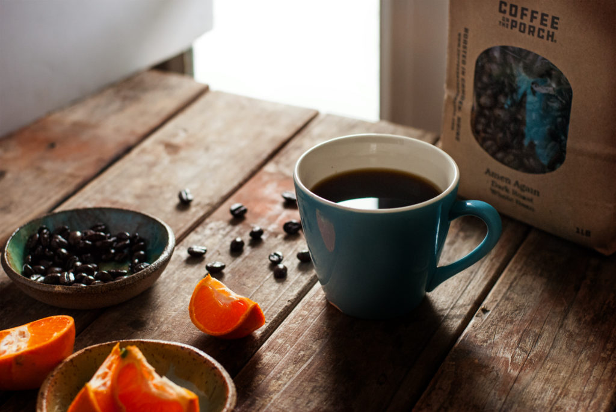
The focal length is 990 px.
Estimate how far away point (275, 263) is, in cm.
65.7
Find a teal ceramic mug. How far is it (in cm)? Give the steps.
Position in the image: (389, 235)
Endpoints: (317, 145), (434, 287)
Apparent size = sqrt((434 - 317)^2 + (287 - 145)^2) = 184 px
Physical size: about 10.7 cm
Depth = focal length * physical size / apparent size = 990 * 10.7 / 184 = 57.6 cm
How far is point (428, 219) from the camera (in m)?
0.558
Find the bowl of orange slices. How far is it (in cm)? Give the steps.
Position in the image: (138, 380)
Endpoints: (44, 382), (232, 380)
Apparent size = sqrt((232 - 44)^2 + (382 - 380)^2) = 188 px
Physical size: about 10.0 cm
Depth = focal length * physical size / apparent size = 990 * 10.0 / 188 = 52.7 cm
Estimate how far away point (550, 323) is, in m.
0.601
